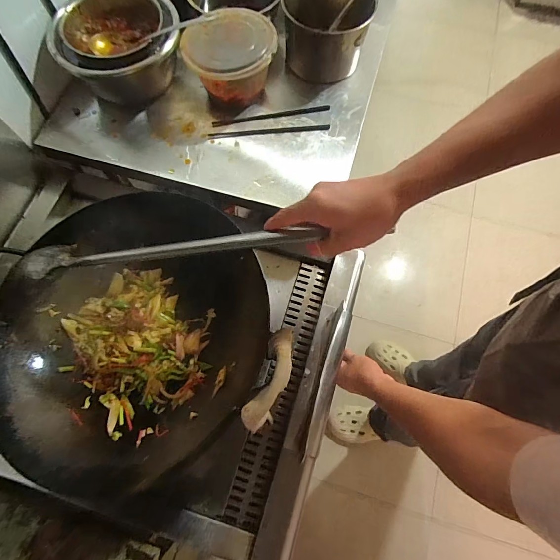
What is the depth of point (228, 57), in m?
0.582
